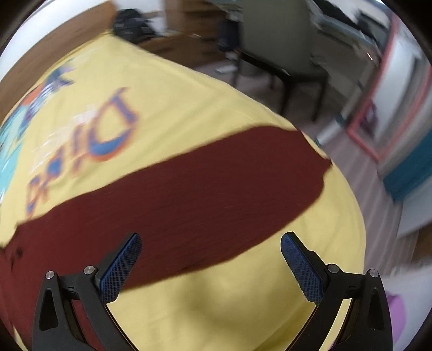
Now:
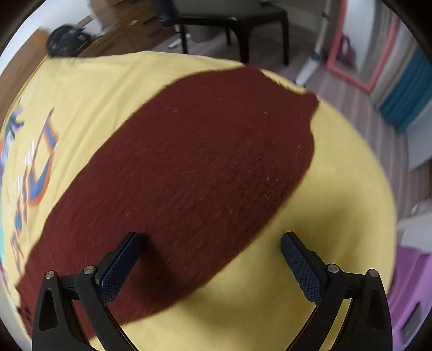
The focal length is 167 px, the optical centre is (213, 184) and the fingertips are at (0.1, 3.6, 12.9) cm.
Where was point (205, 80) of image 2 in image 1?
[273, 132]
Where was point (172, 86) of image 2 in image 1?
[254, 129]
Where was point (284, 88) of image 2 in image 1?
[315, 152]
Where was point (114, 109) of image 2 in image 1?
[206, 124]
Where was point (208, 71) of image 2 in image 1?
[276, 126]
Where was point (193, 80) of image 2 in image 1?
[266, 130]
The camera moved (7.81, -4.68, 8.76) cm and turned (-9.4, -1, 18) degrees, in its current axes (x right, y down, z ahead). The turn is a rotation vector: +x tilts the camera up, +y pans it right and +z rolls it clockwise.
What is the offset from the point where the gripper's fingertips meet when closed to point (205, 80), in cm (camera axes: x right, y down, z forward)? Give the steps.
Match in image 1: (273, 132)
Lens distortion: too large to triangulate
Depth ~ 15.9 cm
Right of the camera ~ -0.9 cm
Down from the camera ~ -11.6 cm
Offset = (right, down, depth) - fingertips = (-0.9, -11.6, 15.9) - (0.1, 3.6, 12.9) = (-1.0, -15.2, 3.0) cm
Between the fingers? no
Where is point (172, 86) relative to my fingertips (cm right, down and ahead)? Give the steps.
Match in image 1: (254, 129)
Lens distortion: too large to triangulate
Depth ~ 15.9 cm
Right of the camera ~ -4.5 cm
Down from the camera ~ -10.9 cm
Offset = (right, down, depth) - fingertips = (-4.5, -10.9, 15.9) - (0.1, 3.6, 12.9) = (-4.6, -14.5, 3.0) cm
Between the fingers? no
